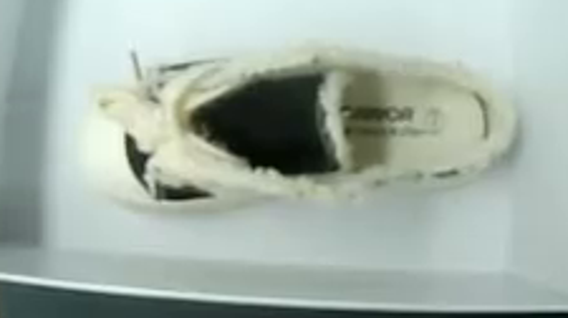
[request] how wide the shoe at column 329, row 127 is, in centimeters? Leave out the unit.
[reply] 7.4
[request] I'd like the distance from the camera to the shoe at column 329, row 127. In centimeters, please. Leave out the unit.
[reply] 26.1
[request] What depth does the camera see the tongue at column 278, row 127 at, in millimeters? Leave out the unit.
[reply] 280
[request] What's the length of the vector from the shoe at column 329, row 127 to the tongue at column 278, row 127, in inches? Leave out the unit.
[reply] 1.3
